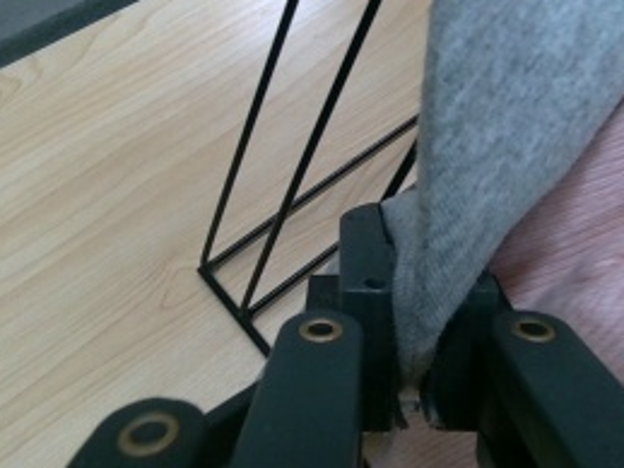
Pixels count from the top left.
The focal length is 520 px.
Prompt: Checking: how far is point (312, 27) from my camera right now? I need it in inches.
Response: ~12.7 inches

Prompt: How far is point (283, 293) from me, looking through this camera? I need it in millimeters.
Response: ~238 millimeters

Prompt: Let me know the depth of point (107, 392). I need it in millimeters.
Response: ~222 millimeters

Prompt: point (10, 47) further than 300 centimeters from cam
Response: no

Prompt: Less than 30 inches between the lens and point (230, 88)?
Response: yes

